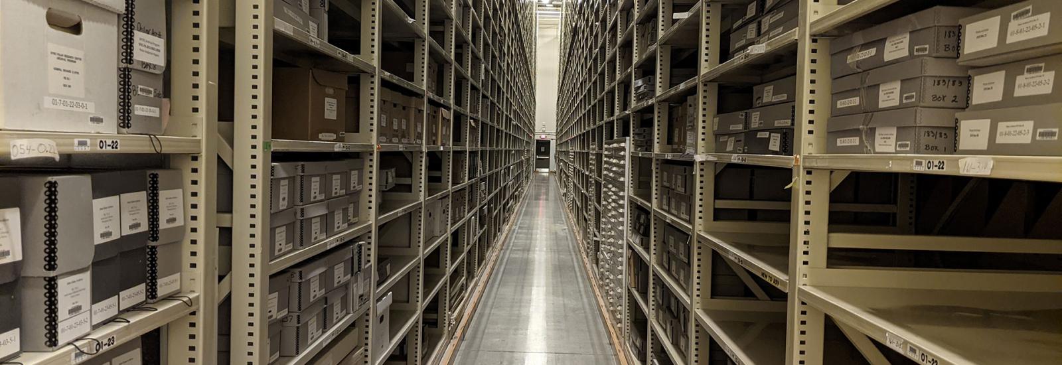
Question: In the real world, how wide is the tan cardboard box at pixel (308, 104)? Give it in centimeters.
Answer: 28 centimeters

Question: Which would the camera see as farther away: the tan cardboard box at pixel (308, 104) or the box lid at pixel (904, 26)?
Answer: the tan cardboard box

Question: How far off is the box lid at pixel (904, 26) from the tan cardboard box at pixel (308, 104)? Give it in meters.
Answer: 1.75 meters

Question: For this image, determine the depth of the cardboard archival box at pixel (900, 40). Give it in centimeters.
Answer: 151 centimeters

